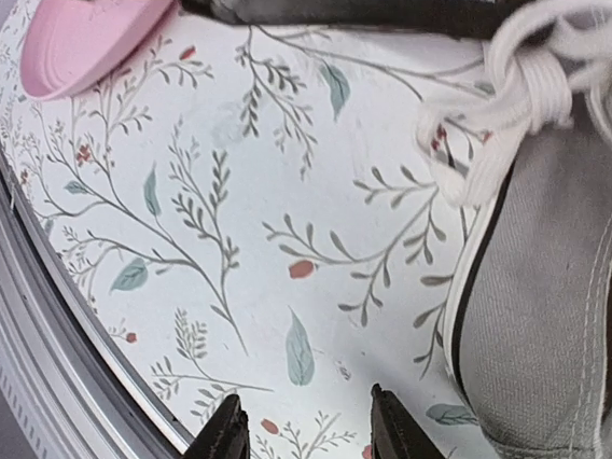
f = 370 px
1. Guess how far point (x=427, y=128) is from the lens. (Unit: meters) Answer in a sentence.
From where the picture was taken, point (x=427, y=128) is about 0.129m away.
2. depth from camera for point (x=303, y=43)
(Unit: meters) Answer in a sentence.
Looking through the camera, point (x=303, y=43) is about 0.152m away.
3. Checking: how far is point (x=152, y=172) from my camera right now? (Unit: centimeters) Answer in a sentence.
The z-distance from the camera to point (x=152, y=172) is 17.8cm.
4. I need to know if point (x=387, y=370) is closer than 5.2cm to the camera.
No
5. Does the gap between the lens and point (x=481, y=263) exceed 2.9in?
Yes
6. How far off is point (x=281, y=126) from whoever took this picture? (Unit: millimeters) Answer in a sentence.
Along the camera's viewing axis, point (x=281, y=126) is 152mm out.
